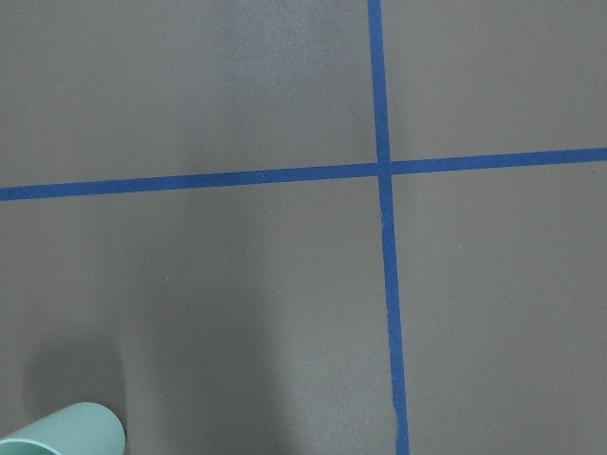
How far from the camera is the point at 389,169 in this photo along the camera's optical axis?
0.332 m

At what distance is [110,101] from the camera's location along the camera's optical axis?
33.0 centimetres

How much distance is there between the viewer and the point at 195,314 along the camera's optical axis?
0.329 m

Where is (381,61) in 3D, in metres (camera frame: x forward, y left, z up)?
(0.332, -0.059, 0.125)

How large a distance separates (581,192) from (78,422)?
393mm

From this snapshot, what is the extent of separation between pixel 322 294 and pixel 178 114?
0.174 metres

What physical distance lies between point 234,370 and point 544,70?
327mm

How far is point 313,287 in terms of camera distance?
0.330 meters

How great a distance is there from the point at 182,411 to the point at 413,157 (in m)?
0.258

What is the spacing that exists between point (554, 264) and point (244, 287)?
0.236 metres

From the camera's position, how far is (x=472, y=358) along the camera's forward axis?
33.1cm

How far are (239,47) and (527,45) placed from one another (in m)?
0.219

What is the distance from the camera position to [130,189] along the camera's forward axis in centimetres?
33.0

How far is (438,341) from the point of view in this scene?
331mm

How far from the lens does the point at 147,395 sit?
12.91 inches

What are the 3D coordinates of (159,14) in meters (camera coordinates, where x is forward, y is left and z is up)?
(0.331, 0.109, 0.160)

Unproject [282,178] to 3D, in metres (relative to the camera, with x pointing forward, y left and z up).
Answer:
(0.331, 0.016, 0.036)

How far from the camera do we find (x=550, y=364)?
33.2 centimetres
